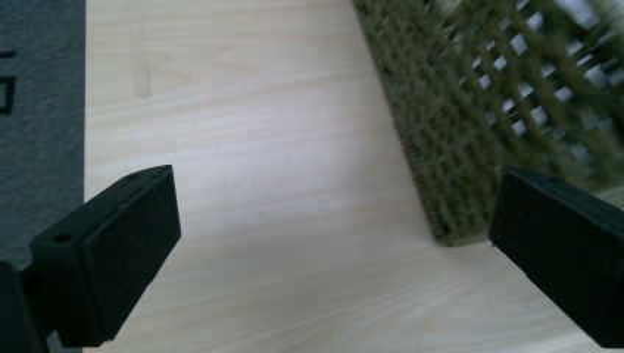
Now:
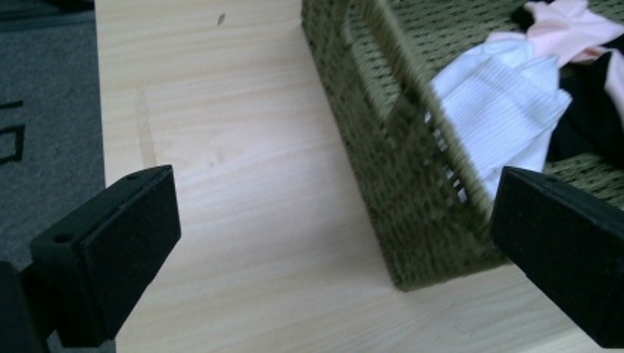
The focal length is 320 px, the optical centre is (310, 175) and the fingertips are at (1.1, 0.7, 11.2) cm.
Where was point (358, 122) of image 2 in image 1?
[405, 34]
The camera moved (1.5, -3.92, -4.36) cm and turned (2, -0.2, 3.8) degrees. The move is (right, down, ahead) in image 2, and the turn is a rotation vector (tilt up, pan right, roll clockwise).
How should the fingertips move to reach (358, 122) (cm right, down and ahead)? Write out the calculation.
Same point in image 1: (405, 34)
Lens distortion: small
Corrected for the turn = (405, 34) rotated by (-2, 0.2, -3.8) degrees = (396, 41)
Disparity in y = 41 - 122 = -81 px
Pixels from centre = 41 - 175 = -134 px
Depth = (focal length * move down - pixels from centre * move ahead) / disparity = (320 * (-3.92) - (-134) * (-4.36)) / (-81) = (-1254.4 - 584.24) / (-81) = -1838.64 / (-81) = 22.7 cm
Right of the camera = (x - centre x) * depth / focal length = (358 - 310) * 22.7 / 320 = 3.4 cm
Down from the camera = (y - centre y) * depth / focal length = (122 - 175) * 22.7 / 320 = -3.8 cm
From the fingertips = (right, down, depth) - fingertips = (3.4, -3.8, 22.7) - (1.1, 0.7, 11.2) = (2.3, -4.5, 11.5) cm
Between the fingers? no
